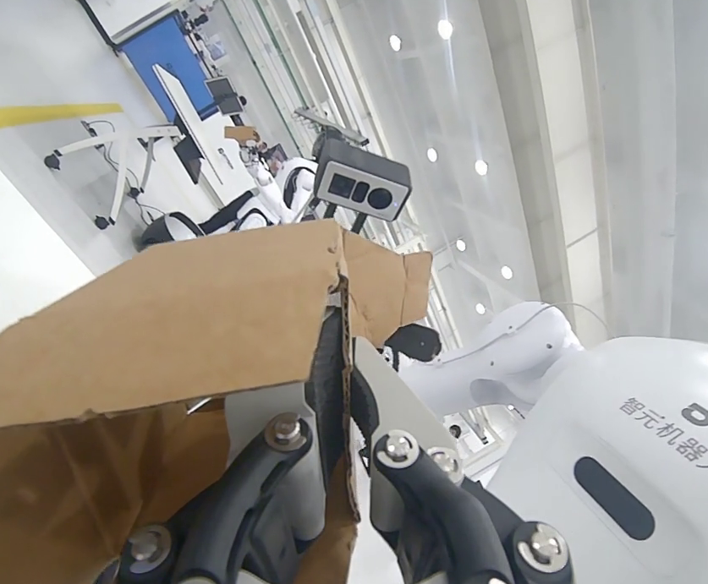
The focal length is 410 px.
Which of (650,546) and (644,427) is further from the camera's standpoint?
(644,427)

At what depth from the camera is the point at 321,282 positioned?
0.354 ft

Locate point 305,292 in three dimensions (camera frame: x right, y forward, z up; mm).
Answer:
(-12, 103, 0)

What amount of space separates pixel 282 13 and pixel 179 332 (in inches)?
277.72

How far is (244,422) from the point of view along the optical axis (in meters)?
0.097

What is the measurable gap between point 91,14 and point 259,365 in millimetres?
6720

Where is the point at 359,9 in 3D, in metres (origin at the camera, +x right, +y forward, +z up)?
(0.070, 5.857, 3.844)

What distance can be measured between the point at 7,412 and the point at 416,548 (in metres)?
0.086

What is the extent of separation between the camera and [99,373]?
0.267ft

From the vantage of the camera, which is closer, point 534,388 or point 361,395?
point 361,395

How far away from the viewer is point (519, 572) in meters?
0.063

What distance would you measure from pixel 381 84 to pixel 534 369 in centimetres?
661.0

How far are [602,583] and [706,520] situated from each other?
0.080m

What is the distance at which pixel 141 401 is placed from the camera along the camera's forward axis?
0.243 ft

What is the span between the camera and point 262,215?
9.201 feet

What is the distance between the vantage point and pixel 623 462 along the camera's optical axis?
0.884ft

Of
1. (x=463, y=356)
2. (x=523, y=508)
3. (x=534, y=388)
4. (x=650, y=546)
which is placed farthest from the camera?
(x=463, y=356)

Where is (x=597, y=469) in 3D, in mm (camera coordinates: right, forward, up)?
(181, 284, -131)

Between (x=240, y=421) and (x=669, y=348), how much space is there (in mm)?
386

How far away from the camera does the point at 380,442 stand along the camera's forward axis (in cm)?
8.8

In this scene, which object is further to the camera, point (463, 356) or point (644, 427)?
point (463, 356)

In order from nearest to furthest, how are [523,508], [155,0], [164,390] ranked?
[164,390], [523,508], [155,0]

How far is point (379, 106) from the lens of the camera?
6.451 metres
